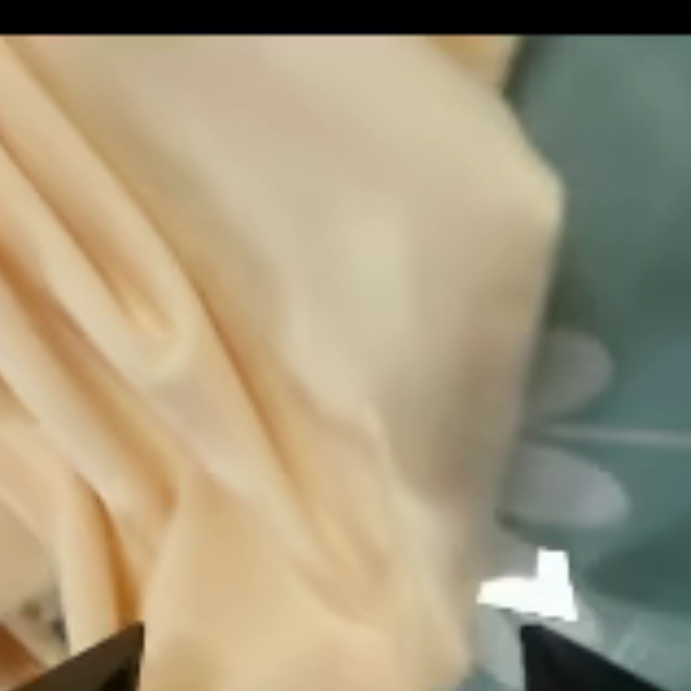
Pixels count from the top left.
In this image, the depth of the spot at (579, 658) is roughly 16.9 centimeters.
The camera is separated from the spot at (526, 658) by 18.8 centimeters.
Straight-line distance, the spot at (526, 658) to the spot at (496, 627): 0.9 centimeters.
